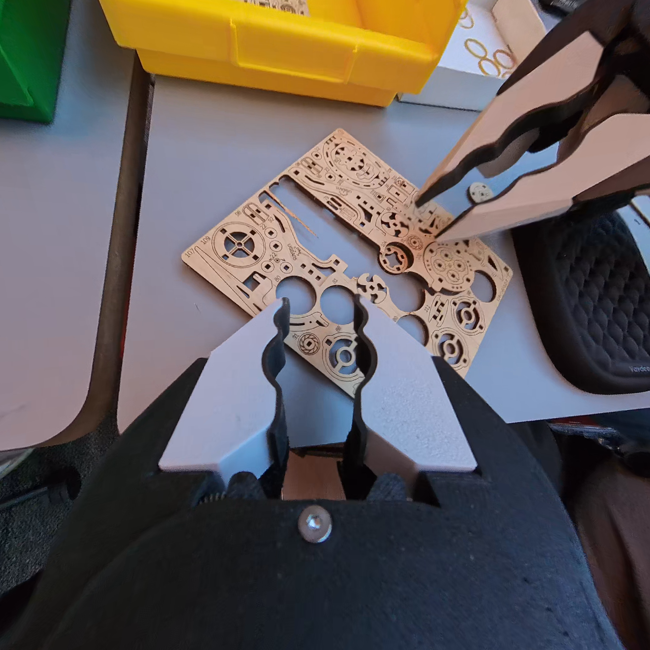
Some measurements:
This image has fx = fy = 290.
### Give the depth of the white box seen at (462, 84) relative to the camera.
25.0 centimetres

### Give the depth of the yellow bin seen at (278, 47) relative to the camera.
17.4 centimetres

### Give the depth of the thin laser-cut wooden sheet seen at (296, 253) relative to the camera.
18.3 centimetres

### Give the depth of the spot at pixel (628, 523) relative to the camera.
27.3 centimetres

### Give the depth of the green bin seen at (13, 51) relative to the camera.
13.9 centimetres

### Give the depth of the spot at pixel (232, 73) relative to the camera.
19.6 centimetres

